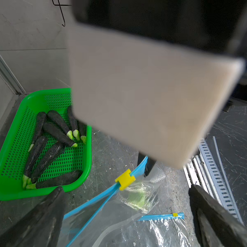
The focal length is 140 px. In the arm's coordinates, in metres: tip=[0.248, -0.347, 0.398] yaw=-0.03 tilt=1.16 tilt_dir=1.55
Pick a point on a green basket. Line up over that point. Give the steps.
Green basket: pixel (1, 193)
Going straight down, the gripper lands at: (129, 228)
Error right in the picture ~ -0.330 m
Error up in the picture ~ 0.065 m
Picture right, in the arm's axes = (cos(yaw), sin(yaw)) = (cos(-0.03), sin(-0.03)) = (1.000, -0.030)
Picture up, in the arm's axes = (-sin(yaw), cos(yaw)) = (0.030, 1.000)
Move = error right * picture right + error up * picture up = -0.330 * (1.000, -0.030) + 0.065 * (0.030, 1.000) = (-0.328, 0.075) m
New position = tip + move = (0.248, -0.347) + (-0.328, 0.075) = (-0.080, -0.272) m
Length of the move = sqrt((-0.328)**2 + 0.075**2) = 0.336 m
Lined up already (within 0.02 m)? 0.336 >= 0.02, so no
